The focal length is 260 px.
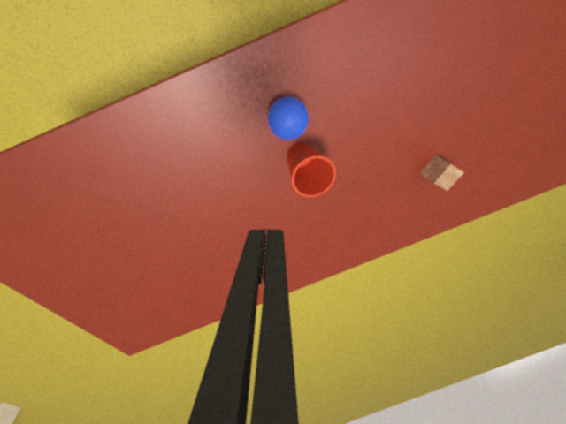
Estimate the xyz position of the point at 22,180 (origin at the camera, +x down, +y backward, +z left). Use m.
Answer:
(-0.046, -0.373, 0.380)

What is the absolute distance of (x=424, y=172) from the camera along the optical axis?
0.499 m

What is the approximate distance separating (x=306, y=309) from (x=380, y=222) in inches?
56.78

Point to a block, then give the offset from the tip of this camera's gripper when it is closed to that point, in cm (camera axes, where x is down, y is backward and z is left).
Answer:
(441, 172), offset (-8.1, -35.7, -29.8)

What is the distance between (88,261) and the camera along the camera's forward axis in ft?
1.559

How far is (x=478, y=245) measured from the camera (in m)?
1.796

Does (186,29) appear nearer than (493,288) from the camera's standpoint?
Yes

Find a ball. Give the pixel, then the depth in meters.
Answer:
(287, 118), 0.340 meters

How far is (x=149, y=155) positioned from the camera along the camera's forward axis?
0.388 meters

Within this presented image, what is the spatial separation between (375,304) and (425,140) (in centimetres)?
179.1

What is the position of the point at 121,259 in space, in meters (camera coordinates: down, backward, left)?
(0.090, -0.486, 0.307)

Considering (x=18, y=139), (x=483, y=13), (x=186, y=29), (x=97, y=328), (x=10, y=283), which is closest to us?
(x=483, y=13)

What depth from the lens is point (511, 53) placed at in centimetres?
40.7

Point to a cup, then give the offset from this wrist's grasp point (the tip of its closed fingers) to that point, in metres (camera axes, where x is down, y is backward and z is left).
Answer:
[310, 171], offset (-0.076, -0.315, -0.054)

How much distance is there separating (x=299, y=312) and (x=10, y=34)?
1.888 m

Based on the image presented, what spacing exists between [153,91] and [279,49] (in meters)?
0.178

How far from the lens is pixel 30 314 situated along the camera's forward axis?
4.467 ft

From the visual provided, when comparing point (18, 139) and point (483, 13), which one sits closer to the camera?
point (483, 13)

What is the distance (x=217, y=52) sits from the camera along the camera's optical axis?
865 millimetres

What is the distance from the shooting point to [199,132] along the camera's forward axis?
0.383m
